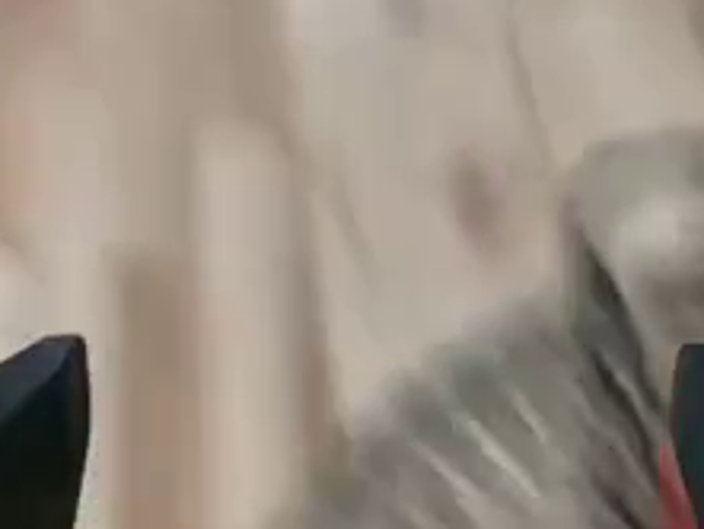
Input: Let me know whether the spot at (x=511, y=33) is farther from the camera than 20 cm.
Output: yes
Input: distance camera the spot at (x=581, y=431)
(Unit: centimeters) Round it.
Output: about 35 cm
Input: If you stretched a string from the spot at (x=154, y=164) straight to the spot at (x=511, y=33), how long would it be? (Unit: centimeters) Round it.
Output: about 16 cm
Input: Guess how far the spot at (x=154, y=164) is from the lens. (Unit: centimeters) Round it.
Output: about 44 cm
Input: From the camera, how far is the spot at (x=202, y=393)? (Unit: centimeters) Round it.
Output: about 39 cm
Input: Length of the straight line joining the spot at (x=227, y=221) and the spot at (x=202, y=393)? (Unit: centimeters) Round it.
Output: about 7 cm
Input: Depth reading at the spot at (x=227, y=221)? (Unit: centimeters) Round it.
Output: about 42 cm
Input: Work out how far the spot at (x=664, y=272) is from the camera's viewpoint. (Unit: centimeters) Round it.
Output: about 38 cm
